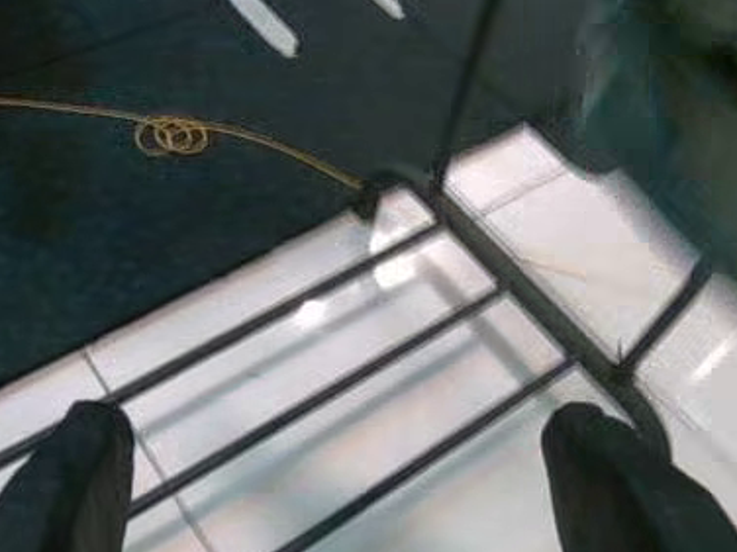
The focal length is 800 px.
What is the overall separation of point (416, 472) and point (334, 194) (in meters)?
0.42

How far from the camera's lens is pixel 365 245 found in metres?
1.03

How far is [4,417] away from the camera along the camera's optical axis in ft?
2.63

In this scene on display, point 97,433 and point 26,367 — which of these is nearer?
point 97,433

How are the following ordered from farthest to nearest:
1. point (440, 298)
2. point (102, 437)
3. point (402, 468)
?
point (440, 298) > point (402, 468) > point (102, 437)

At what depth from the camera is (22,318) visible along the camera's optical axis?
0.86 metres

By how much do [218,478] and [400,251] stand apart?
31.9 cm

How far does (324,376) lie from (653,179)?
630 millimetres

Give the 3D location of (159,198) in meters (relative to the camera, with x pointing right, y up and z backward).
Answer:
(-0.265, 0.098, -0.989)

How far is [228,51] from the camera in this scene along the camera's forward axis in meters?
1.17

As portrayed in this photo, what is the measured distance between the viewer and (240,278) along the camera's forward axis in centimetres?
95.8

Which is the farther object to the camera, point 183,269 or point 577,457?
point 183,269

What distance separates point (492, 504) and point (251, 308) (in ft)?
1.15

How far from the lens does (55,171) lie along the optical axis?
0.99 metres

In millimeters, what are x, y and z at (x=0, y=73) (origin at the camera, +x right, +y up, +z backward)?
(-511, 283, -1073)

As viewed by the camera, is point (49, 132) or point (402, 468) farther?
point (49, 132)

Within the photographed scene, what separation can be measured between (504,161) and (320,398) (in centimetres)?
52.3

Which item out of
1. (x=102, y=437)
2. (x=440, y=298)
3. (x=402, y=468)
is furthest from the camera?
(x=440, y=298)

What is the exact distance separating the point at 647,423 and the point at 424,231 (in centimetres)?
31.0

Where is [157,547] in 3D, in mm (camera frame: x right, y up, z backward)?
(-211, -271, -760)

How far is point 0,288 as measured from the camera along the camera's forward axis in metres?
0.88

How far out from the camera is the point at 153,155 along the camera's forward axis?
1028mm

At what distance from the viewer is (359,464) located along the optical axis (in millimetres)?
854
